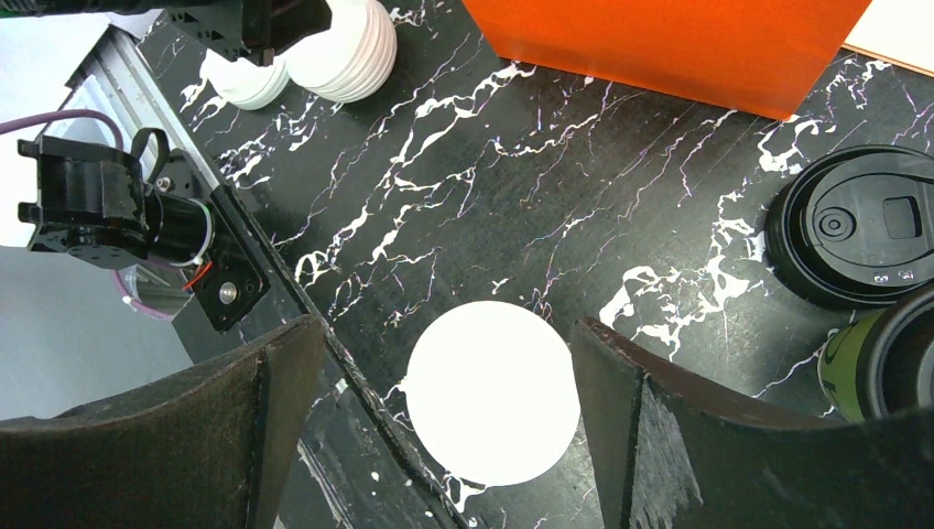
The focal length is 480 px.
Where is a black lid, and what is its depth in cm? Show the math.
Pixel: (847, 219)
Opposite edges: (850, 148), (850, 308)
Size in the image = 308 - 148 = 160 px
Actual size ~ 8.7 cm
Depth = focal length * actual size / size in the image = 480 * 8.7 / 160 = 26.1 cm
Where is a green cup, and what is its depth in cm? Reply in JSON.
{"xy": [877, 357], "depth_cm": 18.2}
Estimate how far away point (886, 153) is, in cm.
24.6
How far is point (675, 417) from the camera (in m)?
0.078
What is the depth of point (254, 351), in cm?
10.9
